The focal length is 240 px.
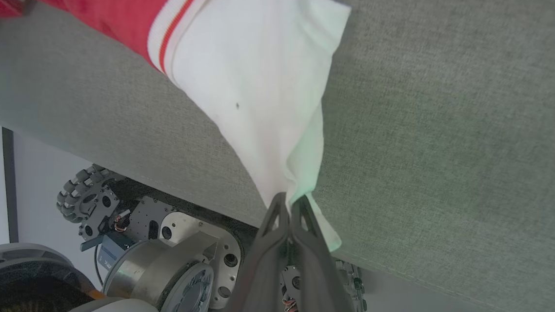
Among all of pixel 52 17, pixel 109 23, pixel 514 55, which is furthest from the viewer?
pixel 52 17

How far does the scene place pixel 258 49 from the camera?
0.335 ft

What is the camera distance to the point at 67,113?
0.22 meters

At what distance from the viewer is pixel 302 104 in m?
0.10

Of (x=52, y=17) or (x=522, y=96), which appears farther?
(x=52, y=17)

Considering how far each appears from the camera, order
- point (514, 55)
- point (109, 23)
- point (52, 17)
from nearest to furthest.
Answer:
point (514, 55) < point (109, 23) < point (52, 17)

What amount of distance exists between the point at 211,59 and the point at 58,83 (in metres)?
0.19

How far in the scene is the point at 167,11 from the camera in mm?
112

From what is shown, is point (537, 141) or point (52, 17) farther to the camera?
point (52, 17)

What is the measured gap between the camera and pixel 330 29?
10.3 centimetres

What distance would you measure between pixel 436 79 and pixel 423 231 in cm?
7.4

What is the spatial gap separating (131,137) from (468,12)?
9.02 inches

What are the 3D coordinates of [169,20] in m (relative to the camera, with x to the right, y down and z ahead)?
(-0.049, -0.063, 0.111)

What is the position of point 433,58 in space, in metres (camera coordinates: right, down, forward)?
(0.070, -0.044, 0.104)

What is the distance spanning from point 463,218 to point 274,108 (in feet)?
0.34

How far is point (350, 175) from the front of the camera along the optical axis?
0.407ft

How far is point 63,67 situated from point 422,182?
0.911 ft

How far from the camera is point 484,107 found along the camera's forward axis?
10.2 cm

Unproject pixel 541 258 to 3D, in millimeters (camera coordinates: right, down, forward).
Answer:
(125, 49, 104)

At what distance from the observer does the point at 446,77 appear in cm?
10.4

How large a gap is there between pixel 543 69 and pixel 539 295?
107 mm

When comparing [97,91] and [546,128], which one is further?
[97,91]

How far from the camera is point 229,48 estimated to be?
106 mm
